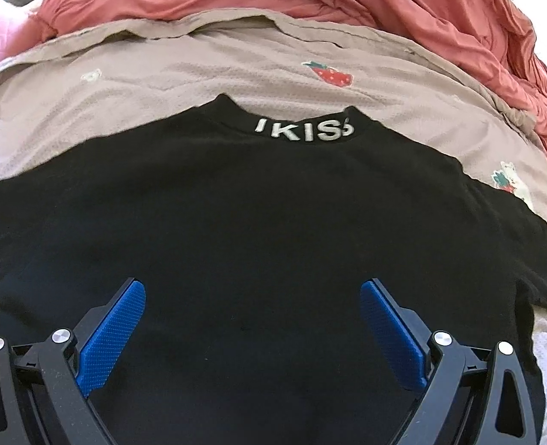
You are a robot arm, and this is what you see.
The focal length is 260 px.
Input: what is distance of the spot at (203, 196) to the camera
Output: Depth: 167mm.
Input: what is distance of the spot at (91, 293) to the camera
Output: Depth: 118mm.
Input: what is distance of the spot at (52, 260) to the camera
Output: Depth: 121mm.
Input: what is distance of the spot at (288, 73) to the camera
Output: Depth: 270mm.
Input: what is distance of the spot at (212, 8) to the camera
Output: Depth: 318mm.
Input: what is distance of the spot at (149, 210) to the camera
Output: Depth: 155mm.
